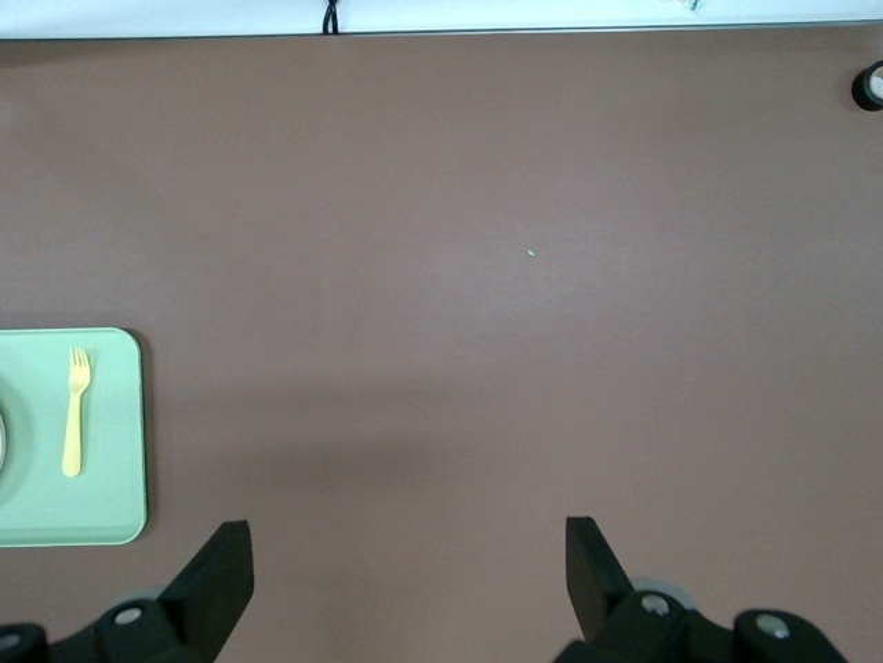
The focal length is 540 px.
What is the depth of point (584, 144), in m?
0.635
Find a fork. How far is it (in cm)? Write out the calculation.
Position in the image: (75, 412)
Edges: (72, 477), (82, 348)
Size in the image = √((82 − 72)² + (477 − 348)²) = 129 px
Physical size ≈ 16.1 cm
Distance = focal length × physical size ÷ size in the image = 540 × 16.1 ÷ 129 = 67.4 cm
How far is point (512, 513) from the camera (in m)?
0.651
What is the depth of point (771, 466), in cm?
64.2
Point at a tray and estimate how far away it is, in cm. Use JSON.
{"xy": [113, 457], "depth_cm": 65.3}
